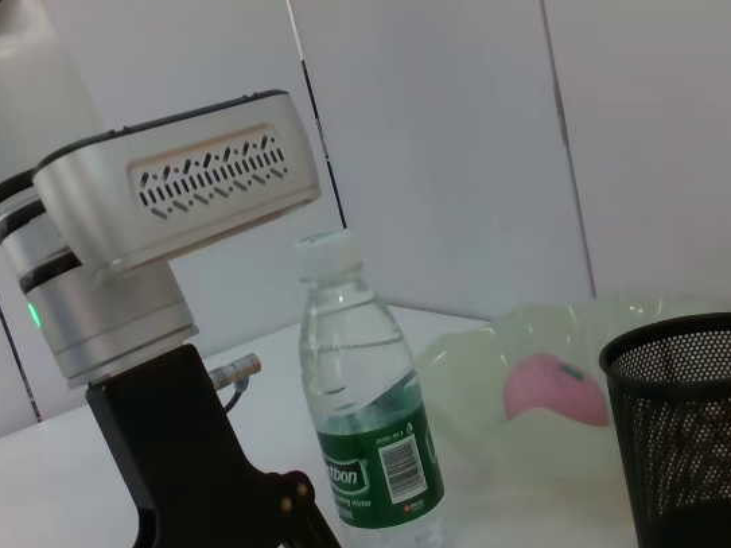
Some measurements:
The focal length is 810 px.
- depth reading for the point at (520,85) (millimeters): 690
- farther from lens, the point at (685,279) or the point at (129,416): point at (685,279)
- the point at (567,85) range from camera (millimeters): 644
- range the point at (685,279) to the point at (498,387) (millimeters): 159
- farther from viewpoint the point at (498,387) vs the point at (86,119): point at (498,387)
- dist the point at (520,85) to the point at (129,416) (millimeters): 491
